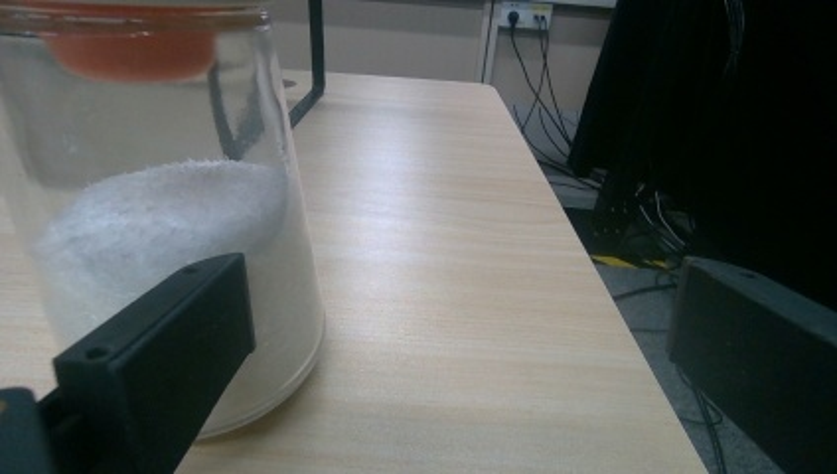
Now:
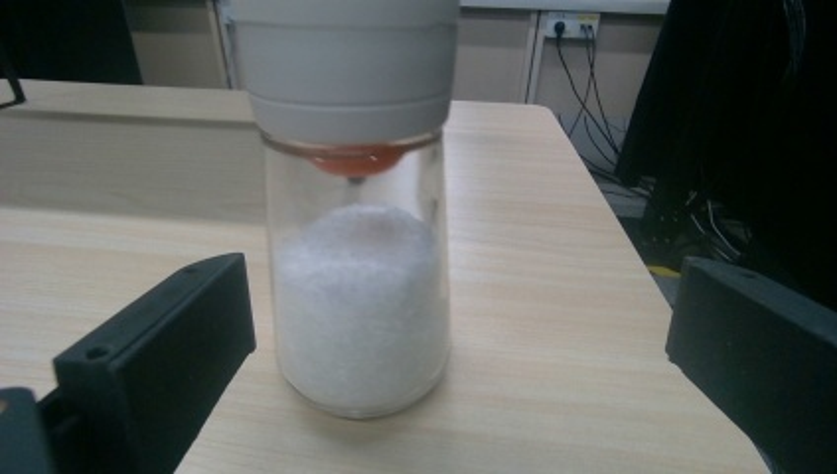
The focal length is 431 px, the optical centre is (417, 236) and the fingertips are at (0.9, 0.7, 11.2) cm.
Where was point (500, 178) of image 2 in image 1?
[431, 152]
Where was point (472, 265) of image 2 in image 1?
[382, 243]
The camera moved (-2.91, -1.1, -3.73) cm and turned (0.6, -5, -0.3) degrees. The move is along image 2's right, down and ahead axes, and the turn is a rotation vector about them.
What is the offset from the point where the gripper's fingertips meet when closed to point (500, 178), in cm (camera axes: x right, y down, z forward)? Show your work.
Match in image 1: (431, 152)
Lens distortion: small
Without the rotation = (431, 152) rotated by (-0.6, 5, 0.3) degrees = (469, 156)
Disparity in x = 469 - 500 = -31 px
Pixels from centre = 469 - 417 = 52 px
Depth = (focal length * move right - pixels from centre * move ahead) / disparity = (431 * (-2.91) - 52 * (-3.73)) / (-31) = (-1254.21 - (-193.96)) / (-31) = -1060.25 / (-31) = 34.2 cm
Right of the camera = (x - centre x) * depth / focal length = (500 - 417) * 34.2 / 431 = 6.6 cm
Down from the camera = (y - centre y) * depth / focal length = (178 - 236) * 34.2 / 431 = -4.6 cm
From the fingertips = (right, down, depth) - fingertips = (6.6, -4.6, 34.2) - (0.9, 0.7, 11.2) = (5.7, -5.3, 23.0) cm
Between the fingers? no
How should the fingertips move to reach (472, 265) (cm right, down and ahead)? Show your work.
Match in image 1: (382, 243)
Lens distortion: small
Without the rotation = (382, 243) rotated by (-0.6, 5, 0.3) degrees = (420, 247)
Disparity in x = 420 - 472 = -52 px
Pixels from centre = 420 - 417 = 3 px
Depth = (focal length * move right - pixels from centre * move ahead) / disparity = (431 * (-2.91) - 3 * (-3.73)) / (-52) = (-1254.21 - (-11.19)) / (-52) = -1243.02 / (-52) = 23.9 cm
Right of the camera = (x - centre x) * depth / focal length = (472 - 417) * 23.9 / 431 = 3.0 cm
Down from the camera = (y - centre y) * depth / focal length = (265 - 236) * 23.9 / 431 = 1.6 cm
From the fingertips = (right, down, depth) - fingertips = (3.0, 1.6, 23.9) - (0.9, 0.7, 11.2) = (2.1, 0.9, 12.7) cm
Between the fingers? no
